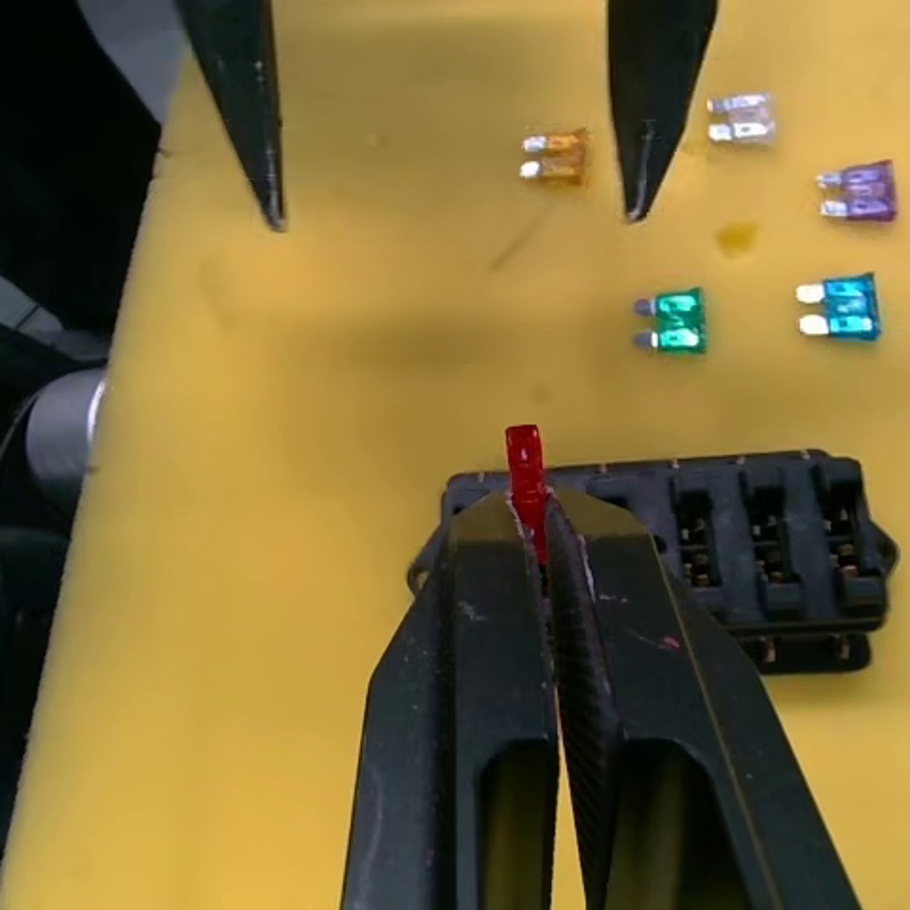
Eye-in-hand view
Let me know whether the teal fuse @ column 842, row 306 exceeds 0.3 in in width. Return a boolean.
True
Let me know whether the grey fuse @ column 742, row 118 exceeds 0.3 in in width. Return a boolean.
True
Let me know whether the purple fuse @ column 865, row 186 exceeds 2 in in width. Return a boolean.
False
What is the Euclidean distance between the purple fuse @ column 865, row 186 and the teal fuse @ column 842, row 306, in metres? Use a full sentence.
distance from the purple fuse @ column 865, row 186 to the teal fuse @ column 842, row 306 is roughly 0.040 m
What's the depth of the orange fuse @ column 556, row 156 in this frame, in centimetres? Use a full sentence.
The camera is separated from the orange fuse @ column 556, row 156 by 22.4 cm.
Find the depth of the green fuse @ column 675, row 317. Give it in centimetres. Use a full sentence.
The distance from the camera to the green fuse @ column 675, row 317 is 19.7 cm.
